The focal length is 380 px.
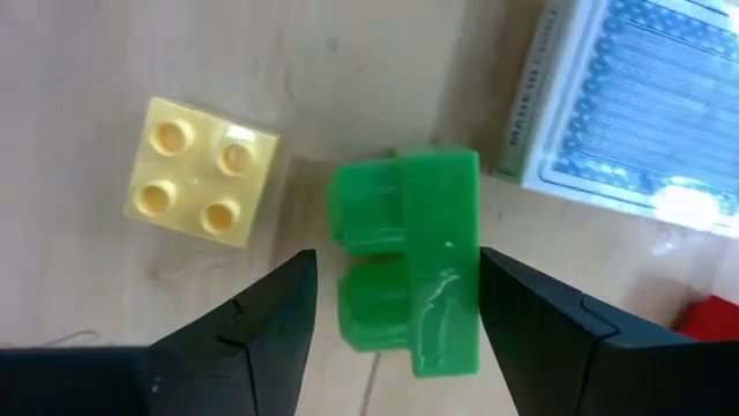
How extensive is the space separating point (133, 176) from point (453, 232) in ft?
0.264

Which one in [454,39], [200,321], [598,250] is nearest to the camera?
[200,321]

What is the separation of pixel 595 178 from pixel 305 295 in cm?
9.1

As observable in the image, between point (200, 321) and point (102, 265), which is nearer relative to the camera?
point (200, 321)

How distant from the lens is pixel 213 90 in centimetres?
10.9

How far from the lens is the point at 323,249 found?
0.413 feet

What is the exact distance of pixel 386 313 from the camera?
0.331 feet

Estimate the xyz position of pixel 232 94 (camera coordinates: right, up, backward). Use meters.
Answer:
(-0.040, 0.033, -0.110)

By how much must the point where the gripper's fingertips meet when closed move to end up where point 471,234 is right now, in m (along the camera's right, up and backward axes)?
(0.015, 0.012, 0.014)

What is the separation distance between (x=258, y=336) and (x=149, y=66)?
0.286 ft

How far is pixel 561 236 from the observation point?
138 mm

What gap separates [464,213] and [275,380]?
2.24 inches

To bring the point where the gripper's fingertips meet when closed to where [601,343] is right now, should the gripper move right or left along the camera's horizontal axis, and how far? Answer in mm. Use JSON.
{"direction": "right", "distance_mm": 25}

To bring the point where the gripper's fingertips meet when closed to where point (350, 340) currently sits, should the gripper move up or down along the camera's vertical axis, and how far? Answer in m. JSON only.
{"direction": "down", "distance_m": 0.019}

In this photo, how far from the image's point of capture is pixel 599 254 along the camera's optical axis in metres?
0.142

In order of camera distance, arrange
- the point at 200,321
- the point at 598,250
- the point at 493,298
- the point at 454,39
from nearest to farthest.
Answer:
the point at 200,321, the point at 493,298, the point at 454,39, the point at 598,250

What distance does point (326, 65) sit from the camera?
112 millimetres

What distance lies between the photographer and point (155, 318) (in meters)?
0.123

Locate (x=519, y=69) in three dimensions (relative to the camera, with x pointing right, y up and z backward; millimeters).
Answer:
(49, 44, -121)

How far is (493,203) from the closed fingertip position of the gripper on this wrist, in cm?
4.4

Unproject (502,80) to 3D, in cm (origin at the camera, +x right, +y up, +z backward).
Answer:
(4.3, 4.1, -12.1)

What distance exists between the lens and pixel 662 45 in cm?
10.7

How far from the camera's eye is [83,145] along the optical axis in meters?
0.108

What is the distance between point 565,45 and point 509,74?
20mm

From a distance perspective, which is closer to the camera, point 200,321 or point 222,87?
point 200,321

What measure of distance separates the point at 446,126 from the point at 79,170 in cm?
11.2
